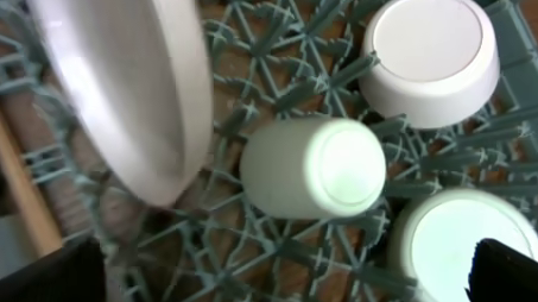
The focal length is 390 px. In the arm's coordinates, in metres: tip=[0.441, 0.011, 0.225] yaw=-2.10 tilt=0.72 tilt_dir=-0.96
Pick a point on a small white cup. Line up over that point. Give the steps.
Small white cup: pixel (311, 162)
Going straight down, the gripper lands at: (190, 218)
Gap right in the image ≈ 0.053 m
Gap up in the image ≈ 0.034 m
Image right, in the arm's axes = (cos(yaw), sin(yaw)) = (cos(-2.10), sin(-2.10)) = (-0.505, -0.863)
Image up, in the arm's axes = (-sin(yaw), cos(yaw)) = (0.863, -0.505)
Move = gap right × image right + gap up × image up = 0.053 × (-0.505, -0.863) + 0.034 × (0.863, -0.505) = (0.003, -0.063) m
New position = tip + move = (0.441, 0.011) + (0.003, -0.063) = (0.444, -0.052) m
Length of the move = √(0.003² + (-0.063)²) = 0.063 m
Lined up before the move (within 0.02 m)? 0.063 ≥ 0.02, so no
